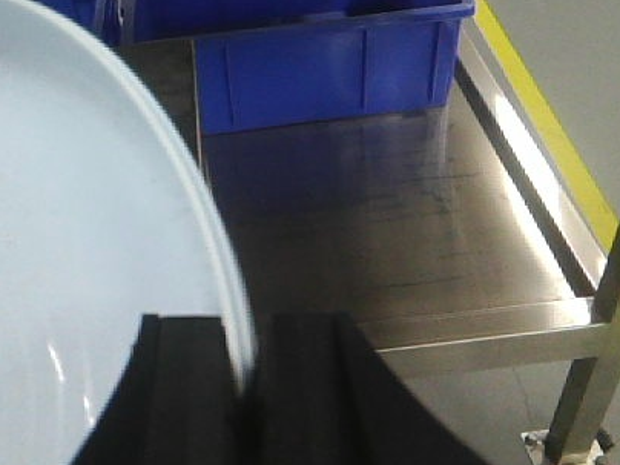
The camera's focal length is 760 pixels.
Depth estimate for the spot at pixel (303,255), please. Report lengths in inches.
Approximately 36.7 inches.

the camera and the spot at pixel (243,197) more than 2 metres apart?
No.

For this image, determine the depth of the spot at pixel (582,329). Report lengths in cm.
Approximately 82.8 centimetres.

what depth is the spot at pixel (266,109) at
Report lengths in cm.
Approximately 108.6 centimetres.

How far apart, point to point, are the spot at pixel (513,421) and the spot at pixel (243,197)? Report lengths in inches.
Approximately 20.1 inches.

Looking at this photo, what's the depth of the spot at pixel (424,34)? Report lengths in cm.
Approximately 102.8 centimetres.

